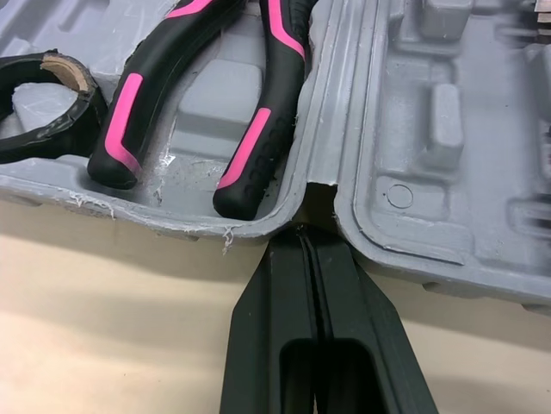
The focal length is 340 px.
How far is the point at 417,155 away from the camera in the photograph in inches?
3.93

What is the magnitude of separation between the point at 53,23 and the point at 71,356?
0.397 feet

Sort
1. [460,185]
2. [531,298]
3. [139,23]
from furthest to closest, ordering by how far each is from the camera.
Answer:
1. [139,23]
2. [460,185]
3. [531,298]

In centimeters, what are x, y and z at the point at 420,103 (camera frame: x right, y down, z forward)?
(4.8, -3.4, 10.9)

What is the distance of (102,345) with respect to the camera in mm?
96

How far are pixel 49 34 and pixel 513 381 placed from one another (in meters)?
0.19

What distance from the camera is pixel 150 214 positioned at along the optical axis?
8.3 cm

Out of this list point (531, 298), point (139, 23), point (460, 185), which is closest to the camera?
point (531, 298)

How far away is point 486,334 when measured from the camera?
89 millimetres

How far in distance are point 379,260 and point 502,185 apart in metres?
0.05

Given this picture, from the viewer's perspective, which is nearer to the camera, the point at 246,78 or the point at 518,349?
the point at 518,349

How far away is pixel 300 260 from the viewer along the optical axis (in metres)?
0.07

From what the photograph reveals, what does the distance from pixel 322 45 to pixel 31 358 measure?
12.5 centimetres

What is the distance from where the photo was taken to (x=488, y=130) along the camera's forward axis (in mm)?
105

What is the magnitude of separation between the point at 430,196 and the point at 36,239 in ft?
0.39

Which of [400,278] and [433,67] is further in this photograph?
[433,67]

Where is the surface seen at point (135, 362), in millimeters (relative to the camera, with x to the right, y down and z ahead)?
(-38, 43, 94)

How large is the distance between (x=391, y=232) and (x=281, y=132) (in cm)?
3.9

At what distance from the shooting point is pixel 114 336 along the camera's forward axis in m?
0.10

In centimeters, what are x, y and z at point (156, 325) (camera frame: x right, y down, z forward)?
(-3.3, 3.4, 9.7)

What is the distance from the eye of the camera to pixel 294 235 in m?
0.08

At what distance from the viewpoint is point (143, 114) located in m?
0.10

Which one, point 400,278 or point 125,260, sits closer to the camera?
point 400,278
